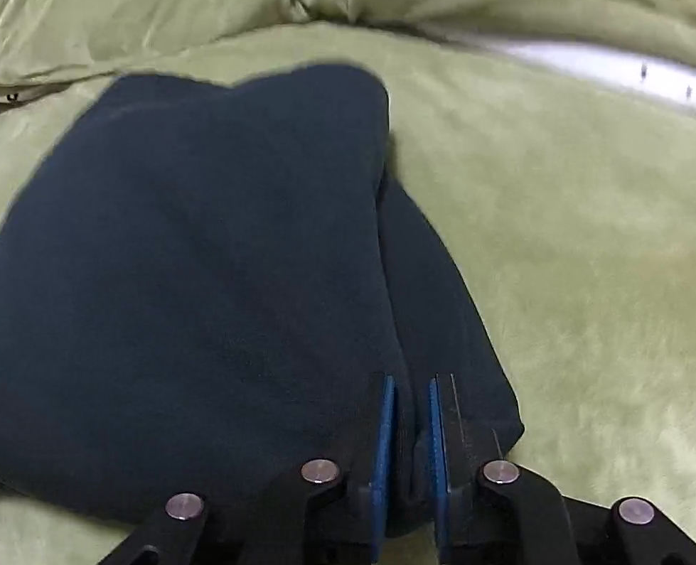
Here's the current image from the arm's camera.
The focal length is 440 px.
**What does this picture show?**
A dark navy piece of folded cloth lies on a soft green fabric surface, with a black gripper reaching in from the bottom edge.

**how far is the spot at column 222, row 357 from the garment at column 191, row 275 in real life
Use a full sentence.**
Measured point to point, the garment at column 191, row 275 and the spot at column 222, row 357 are 4.0 cm apart.

**Please tell me the depth of the spot at column 222, row 357 as seen from the camera. Use a full sentence.**
Seen from the camera, the spot at column 222, row 357 lies at a depth of 16.1 cm.

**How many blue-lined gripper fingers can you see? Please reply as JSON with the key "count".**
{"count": 2}

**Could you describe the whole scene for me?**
A dark, folded piece of fabric takes up much of the left and middle of the view, resting on a pale green, velvety-looking cover. A black two-fingered gripper with blue inner faces and round metallic fasteners comes in from the bottom, over the cloth's lower edge. Behind, the green fabric is rumpled, and a strip of something white shows at the upper right.

